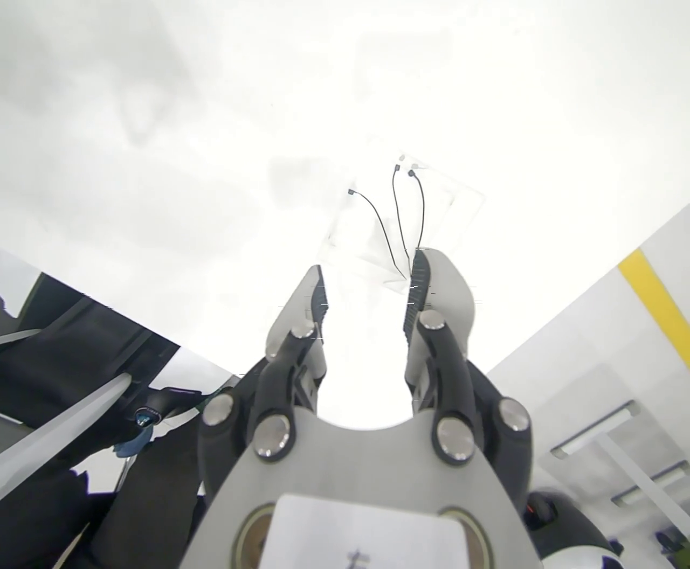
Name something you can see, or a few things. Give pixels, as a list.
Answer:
- clear plastic sheet [457,206]

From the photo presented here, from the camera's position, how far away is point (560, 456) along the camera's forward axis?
134.1cm

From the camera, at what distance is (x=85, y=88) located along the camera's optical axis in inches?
6.57

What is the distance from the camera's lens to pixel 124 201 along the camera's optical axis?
0.633ft

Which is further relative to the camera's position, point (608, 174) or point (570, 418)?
point (570, 418)

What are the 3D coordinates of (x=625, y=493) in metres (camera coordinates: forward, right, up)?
(1.537, 1.680, -1.471)

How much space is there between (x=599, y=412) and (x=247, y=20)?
1.968 meters

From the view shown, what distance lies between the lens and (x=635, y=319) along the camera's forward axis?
3.580 ft

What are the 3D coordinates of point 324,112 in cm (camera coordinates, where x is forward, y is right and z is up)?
(18.1, -3.1, 11.6)

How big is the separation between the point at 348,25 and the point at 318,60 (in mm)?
29

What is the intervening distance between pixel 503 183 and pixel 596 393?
1.637 meters

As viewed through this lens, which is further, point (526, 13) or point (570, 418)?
point (570, 418)

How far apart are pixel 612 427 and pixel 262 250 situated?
1.970 meters

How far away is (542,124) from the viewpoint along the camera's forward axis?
193mm

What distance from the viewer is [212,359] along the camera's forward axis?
0.248m

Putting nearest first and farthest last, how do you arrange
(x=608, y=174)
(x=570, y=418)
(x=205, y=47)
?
(x=205, y=47)
(x=608, y=174)
(x=570, y=418)

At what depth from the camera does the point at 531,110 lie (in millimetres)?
189

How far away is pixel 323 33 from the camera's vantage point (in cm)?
16.6
